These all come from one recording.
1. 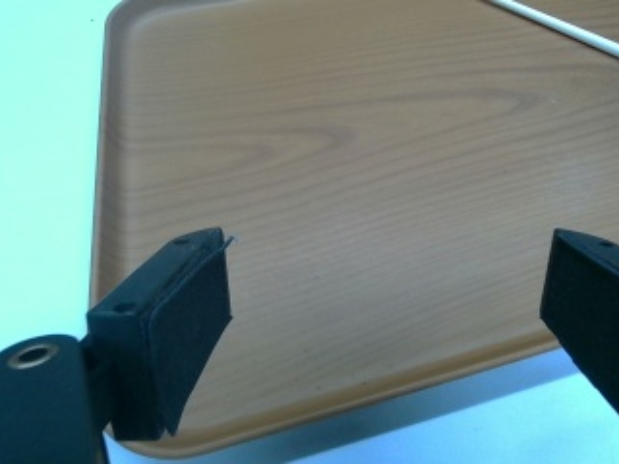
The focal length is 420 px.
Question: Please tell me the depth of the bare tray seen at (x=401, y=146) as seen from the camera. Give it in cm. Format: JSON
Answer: {"answer_cm": 20.0}

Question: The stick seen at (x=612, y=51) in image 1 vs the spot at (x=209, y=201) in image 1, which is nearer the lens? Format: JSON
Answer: {"answer": "spot at (x=209, y=201) in image 1"}

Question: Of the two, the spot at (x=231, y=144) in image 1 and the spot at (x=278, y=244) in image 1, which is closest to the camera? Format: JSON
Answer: {"answer": "spot at (x=278, y=244) in image 1"}

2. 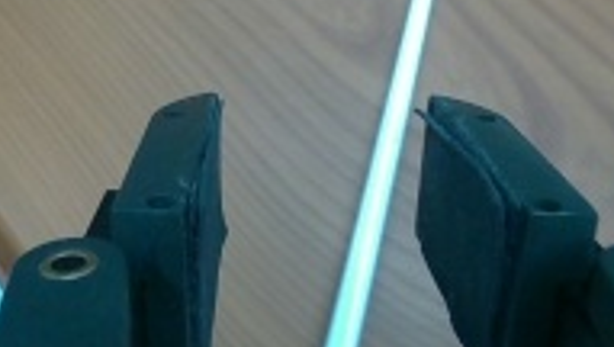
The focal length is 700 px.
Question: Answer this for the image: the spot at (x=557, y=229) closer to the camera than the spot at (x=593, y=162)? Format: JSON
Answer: {"answer": true}

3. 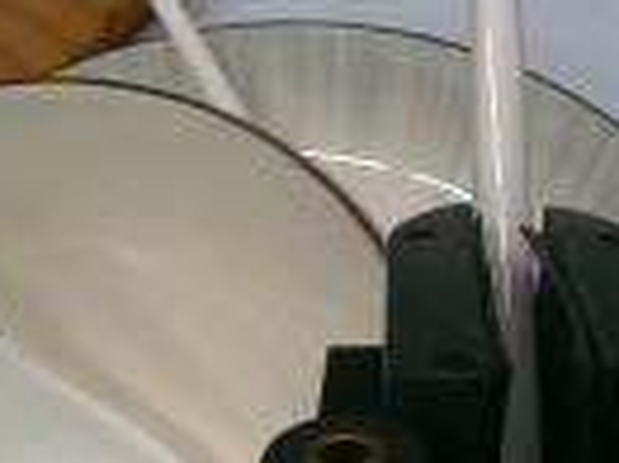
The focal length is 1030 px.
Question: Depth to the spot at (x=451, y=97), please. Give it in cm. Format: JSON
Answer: {"answer_cm": 20.3}

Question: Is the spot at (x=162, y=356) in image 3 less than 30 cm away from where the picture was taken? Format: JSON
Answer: {"answer": true}

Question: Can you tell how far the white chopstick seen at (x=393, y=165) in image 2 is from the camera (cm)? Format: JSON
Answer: {"answer_cm": 18.6}

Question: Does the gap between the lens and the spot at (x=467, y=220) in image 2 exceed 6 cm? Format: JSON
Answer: {"answer": true}

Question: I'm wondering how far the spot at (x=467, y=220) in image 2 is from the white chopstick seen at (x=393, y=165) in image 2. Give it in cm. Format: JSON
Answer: {"answer_cm": 9.6}

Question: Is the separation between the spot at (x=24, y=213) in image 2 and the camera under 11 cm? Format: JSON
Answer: {"answer": false}

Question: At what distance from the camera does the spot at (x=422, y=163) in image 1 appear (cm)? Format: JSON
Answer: {"answer_cm": 19.3}

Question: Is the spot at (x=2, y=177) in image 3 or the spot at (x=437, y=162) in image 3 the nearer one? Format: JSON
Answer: {"answer": "spot at (x=2, y=177) in image 3"}

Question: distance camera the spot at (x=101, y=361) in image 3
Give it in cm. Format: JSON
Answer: {"answer_cm": 16.2}

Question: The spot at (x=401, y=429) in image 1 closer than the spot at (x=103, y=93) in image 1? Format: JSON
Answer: {"answer": true}

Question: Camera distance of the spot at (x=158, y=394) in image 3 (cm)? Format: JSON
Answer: {"answer_cm": 16.4}

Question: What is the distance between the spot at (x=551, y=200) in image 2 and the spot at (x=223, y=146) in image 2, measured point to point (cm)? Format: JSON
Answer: {"answer_cm": 11.9}

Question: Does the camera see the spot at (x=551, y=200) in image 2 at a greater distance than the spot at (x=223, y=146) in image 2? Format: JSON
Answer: {"answer": false}

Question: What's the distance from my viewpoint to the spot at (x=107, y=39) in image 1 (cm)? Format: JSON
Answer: {"answer_cm": 24.7}

